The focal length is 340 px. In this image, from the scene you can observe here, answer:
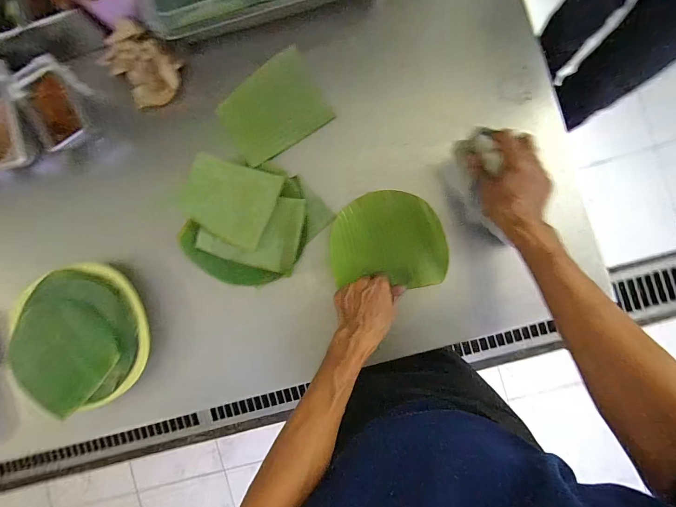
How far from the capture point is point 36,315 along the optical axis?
598 mm

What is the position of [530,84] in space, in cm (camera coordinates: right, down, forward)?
(30.9, -27.2, 55.2)

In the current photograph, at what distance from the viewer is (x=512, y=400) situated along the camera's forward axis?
154.4 centimetres

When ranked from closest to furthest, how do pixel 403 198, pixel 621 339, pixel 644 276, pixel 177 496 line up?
pixel 621 339, pixel 403 198, pixel 644 276, pixel 177 496

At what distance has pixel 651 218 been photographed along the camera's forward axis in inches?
55.70

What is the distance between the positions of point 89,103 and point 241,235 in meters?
0.366

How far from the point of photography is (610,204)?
1.507 m

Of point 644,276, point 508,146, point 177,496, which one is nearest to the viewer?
point 508,146

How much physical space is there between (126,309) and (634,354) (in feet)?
2.220

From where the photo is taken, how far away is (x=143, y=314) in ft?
1.898

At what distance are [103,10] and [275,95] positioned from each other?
0.910ft

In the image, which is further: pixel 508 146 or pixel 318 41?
pixel 318 41

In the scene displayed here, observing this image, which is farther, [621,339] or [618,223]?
[618,223]

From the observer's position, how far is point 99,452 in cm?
176.1

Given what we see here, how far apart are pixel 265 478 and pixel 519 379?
60.48 inches

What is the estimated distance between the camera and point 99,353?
58.0cm

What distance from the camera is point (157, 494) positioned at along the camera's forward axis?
165.9 cm

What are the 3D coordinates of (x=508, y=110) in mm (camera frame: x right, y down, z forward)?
(280, -235, 565)

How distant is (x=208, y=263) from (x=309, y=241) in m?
0.178

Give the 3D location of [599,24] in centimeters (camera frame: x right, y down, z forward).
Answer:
(69.2, -60.6, 91.0)

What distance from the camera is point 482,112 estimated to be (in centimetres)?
56.4

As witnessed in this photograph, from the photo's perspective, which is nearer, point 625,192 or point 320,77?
point 320,77
